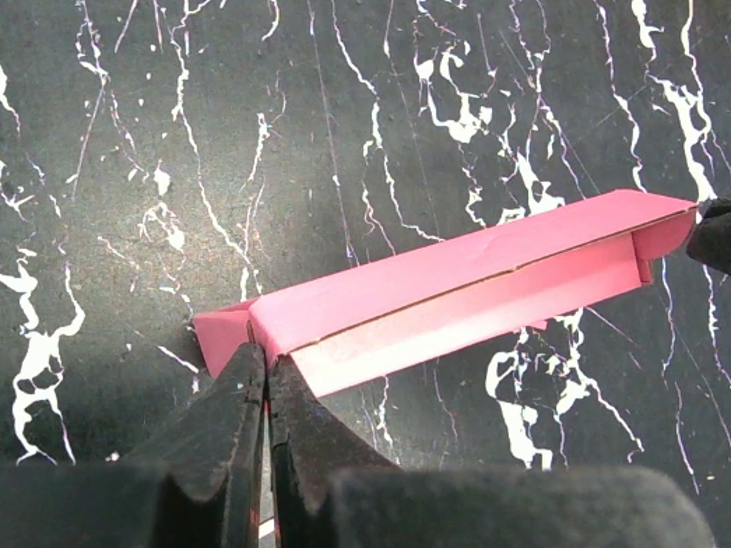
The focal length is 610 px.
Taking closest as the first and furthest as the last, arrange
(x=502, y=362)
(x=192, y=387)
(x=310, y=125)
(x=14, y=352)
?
1. (x=14, y=352)
2. (x=192, y=387)
3. (x=310, y=125)
4. (x=502, y=362)

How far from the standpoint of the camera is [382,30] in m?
0.262

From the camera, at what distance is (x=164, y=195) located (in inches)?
8.56

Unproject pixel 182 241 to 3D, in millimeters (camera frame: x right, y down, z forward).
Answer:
(-68, -12, 219)

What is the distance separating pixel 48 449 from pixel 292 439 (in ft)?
0.489

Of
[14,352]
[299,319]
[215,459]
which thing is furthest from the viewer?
[14,352]

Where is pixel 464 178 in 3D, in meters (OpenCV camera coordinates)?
(0.042, -0.041, 0.272)

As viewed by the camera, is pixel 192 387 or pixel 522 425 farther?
pixel 522 425

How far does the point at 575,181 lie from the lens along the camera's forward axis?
0.971 feet

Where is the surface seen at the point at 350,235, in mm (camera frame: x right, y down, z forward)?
(-7, -15, 247)

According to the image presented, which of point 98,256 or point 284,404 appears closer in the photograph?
point 284,404

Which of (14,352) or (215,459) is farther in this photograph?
(14,352)

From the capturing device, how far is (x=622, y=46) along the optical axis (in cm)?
31.6

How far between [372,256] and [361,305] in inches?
3.91

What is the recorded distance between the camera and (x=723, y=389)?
32.2 centimetres

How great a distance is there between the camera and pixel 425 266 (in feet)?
0.549

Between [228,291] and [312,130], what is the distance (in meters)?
0.074

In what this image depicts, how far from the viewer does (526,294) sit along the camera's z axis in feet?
0.608

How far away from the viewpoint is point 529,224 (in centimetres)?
18.7

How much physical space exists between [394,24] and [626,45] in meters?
0.125

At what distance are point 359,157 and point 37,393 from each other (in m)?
0.153

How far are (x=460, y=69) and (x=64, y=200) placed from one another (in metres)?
0.176

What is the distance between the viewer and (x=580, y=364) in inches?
11.35
